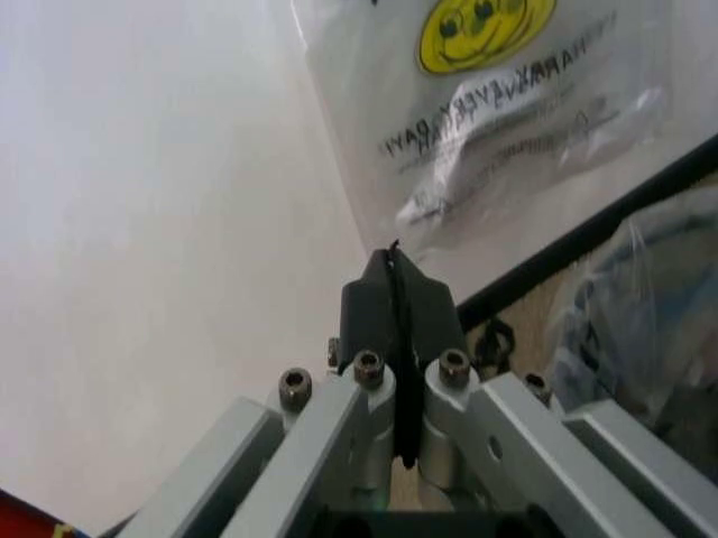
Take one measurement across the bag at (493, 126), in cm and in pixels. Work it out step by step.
Real size ≈ 36.1 cm
Endpoints: (330, 126), (655, 126)
Apparent size = 655 - 330 = 325 px
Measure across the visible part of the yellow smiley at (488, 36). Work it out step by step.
Real size ≈ 11.0 cm
Endpoints: (422, 36), (534, 36)
Apparent size = 534 - 422 = 112 px
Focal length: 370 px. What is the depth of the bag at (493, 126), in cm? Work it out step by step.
Distance = focal length · real size / apparent size = 370 · 36.1 / 325 = 41.1 cm
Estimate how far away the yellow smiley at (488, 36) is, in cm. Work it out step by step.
Distance = focal length · real size / apparent size = 370 · 11.0 / 112 = 36.3 cm
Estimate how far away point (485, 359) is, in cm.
57.9
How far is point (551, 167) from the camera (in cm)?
42.3
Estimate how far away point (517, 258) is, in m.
0.581
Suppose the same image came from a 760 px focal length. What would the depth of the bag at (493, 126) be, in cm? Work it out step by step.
Distance = focal length · real size / apparent size = 760 · 36.1 / 325 = 84.4 cm
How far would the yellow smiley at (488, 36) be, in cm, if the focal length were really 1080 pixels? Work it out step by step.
Distance = focal length · real size / apparent size = 1080 · 11.0 / 112 = 106.1 cm
